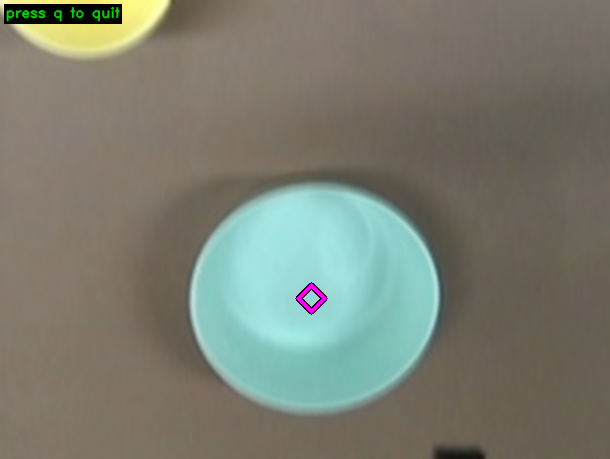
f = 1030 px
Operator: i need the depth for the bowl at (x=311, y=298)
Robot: Its depth is about 0.544 m.
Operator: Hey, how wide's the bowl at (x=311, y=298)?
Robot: About 0.126 m, judging by the image.
